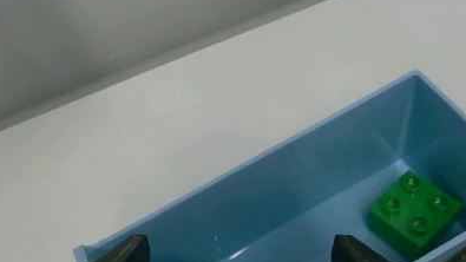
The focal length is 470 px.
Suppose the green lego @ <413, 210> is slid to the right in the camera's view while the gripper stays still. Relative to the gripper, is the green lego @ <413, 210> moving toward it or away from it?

away from it

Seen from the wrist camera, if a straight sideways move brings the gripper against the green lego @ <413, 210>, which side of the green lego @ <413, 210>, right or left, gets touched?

left

